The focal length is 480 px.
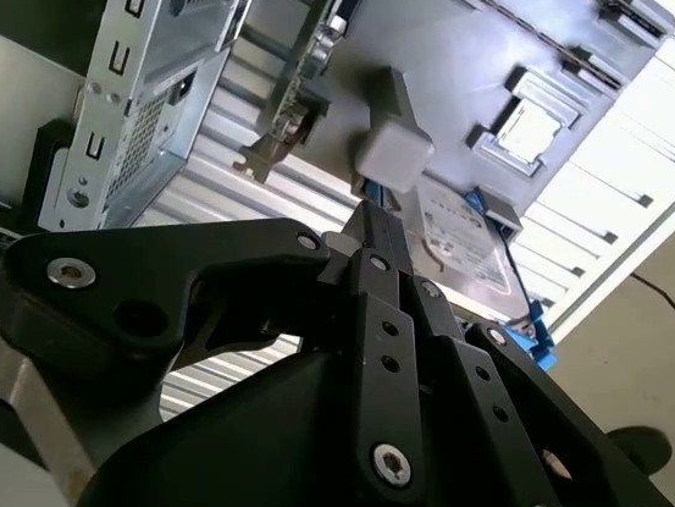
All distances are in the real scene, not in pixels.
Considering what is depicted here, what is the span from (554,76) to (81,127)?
0.292 m

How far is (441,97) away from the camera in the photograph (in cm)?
33.5

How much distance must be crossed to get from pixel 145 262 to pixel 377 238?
0.230ft

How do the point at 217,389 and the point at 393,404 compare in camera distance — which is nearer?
the point at 393,404

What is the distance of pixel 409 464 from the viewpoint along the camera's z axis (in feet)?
0.209

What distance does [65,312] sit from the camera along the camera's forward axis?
2.58 inches

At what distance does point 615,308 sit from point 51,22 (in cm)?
159.8

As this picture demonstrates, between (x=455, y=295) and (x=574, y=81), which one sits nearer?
(x=455, y=295)

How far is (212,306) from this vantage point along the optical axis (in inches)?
3.68

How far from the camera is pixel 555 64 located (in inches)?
12.59

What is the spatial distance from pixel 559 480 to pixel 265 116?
315mm

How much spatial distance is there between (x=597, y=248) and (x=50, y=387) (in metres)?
0.428

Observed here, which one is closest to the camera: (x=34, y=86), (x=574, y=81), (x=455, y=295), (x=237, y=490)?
(x=237, y=490)

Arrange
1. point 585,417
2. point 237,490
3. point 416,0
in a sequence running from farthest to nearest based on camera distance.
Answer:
point 416,0
point 585,417
point 237,490

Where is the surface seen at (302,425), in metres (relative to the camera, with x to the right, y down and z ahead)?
(-0.005, 0.025, 0.071)

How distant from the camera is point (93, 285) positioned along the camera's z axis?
0.072 meters

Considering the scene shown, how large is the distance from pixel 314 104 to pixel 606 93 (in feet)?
0.634

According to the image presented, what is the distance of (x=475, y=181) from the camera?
36.7 cm

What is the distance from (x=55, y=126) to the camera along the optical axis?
0.648 feet

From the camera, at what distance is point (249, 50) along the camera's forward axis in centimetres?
33.2

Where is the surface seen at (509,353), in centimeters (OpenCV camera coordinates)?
(4.0, 2.3, 11.0)

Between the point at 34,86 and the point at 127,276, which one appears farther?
the point at 34,86

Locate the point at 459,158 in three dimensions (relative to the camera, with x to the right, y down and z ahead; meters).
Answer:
(0.092, -0.072, 0.359)
